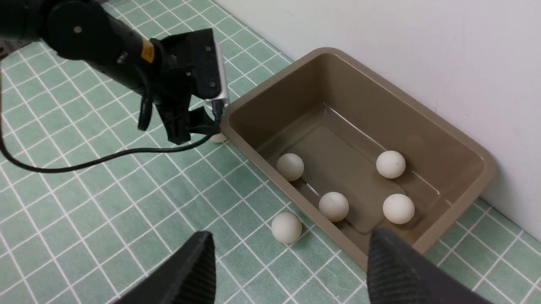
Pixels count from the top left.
Sorting detections by x descending, would the gridded cloth seen at (96, 222) come after or before an object sitting exactly at the image centre?

after

Sweeping sideways from the photo's centre, which direction gets you to the plain ball seen at (399, 208) before you hit the edge, left or right?

right

If a gripper carried one of them right in front of its camera, which would leave less of the scene visible, the plain ball seen at (399, 208) or the box seen at (327, 113)?

the box

If you could just squeeze the box seen at (327, 113) through an opening, would the plain ball seen at (399, 208) make it through that same opening?

yes

